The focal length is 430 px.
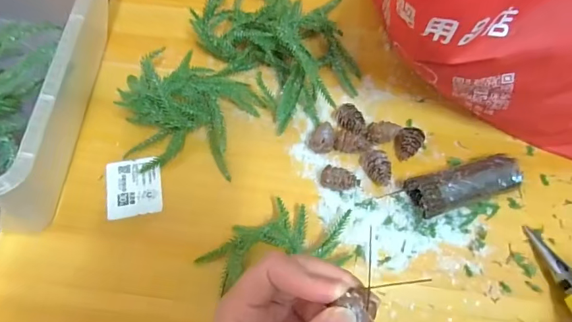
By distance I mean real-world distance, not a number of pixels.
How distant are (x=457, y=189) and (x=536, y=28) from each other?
14.5 centimetres

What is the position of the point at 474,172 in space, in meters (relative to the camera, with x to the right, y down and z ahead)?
(0.174, 0.011, 0.392)

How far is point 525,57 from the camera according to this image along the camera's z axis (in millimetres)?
353

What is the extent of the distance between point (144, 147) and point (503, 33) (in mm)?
333

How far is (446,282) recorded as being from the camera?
367 mm

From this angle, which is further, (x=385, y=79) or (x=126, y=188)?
(x=385, y=79)

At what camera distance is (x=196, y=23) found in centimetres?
45.6

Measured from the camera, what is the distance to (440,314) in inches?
13.92

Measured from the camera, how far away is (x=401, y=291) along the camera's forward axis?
36.0 cm

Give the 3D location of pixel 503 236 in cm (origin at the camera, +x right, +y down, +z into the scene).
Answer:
(19.9, 6.9, 38.9)

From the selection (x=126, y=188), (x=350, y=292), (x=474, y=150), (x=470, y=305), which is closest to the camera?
(x=350, y=292)

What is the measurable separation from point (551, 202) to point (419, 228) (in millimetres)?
142

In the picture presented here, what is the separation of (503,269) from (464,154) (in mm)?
119

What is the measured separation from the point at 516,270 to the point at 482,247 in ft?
0.11

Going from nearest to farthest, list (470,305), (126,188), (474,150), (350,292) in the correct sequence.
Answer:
(350,292) < (470,305) < (126,188) < (474,150)

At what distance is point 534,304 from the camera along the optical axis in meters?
0.36

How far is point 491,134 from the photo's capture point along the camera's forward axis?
449mm

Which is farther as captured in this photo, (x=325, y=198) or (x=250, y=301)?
(x=325, y=198)

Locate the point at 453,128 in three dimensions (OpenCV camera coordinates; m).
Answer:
(0.178, -0.035, 0.450)

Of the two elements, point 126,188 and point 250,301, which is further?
point 126,188

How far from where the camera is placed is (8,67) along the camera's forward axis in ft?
1.26

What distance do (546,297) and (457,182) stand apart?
0.12 m

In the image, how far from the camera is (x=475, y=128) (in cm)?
45.2
